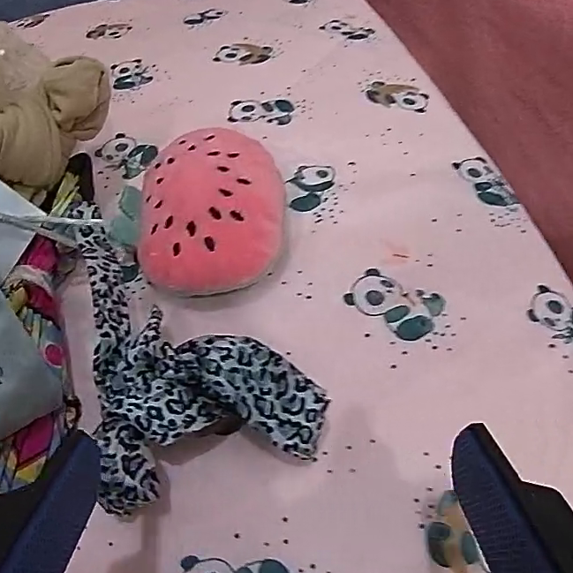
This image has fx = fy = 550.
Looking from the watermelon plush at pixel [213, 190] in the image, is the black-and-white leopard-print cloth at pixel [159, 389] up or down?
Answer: Down.
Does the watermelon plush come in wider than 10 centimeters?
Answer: No.
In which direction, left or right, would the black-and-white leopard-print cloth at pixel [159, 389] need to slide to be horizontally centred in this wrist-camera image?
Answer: Right.
